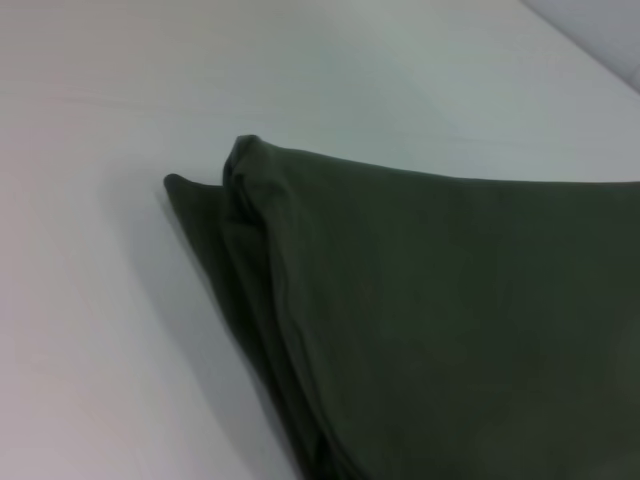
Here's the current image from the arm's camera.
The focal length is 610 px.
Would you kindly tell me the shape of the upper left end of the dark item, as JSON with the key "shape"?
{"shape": "rounded, folded corner"}
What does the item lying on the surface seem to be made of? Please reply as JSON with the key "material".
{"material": "fabric"}
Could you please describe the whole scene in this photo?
A piece of dark green fabric, folded over in layers, lies on a smooth, pale surface. It fills much of the lower right of the view and runs out of the frame. The rest of the surface is mostly bare, with soft shading and a greyer area at the top right corner.
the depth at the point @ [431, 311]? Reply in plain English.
Estimated at 32 cm.
